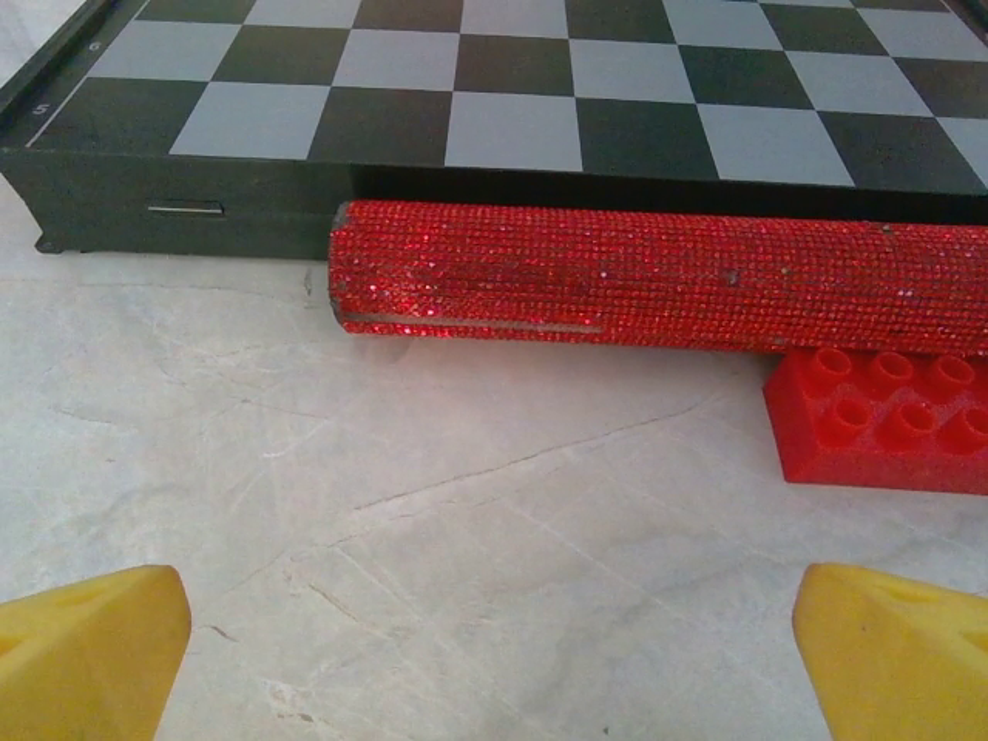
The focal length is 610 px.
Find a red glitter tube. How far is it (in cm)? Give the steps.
Position in the image: (649, 278)
Opposite edges: (656, 346), (662, 213)
Size in the image = sqrt((662 - 656)**2 + (346 - 213)**2) = 133 px
True size ~ 3.6 cm
Depth = focal length * true size / size in the image = 610 * 3.6 / 133 = 16.5 cm
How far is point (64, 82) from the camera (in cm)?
19.1
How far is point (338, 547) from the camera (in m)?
0.148
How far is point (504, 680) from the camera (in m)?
0.132
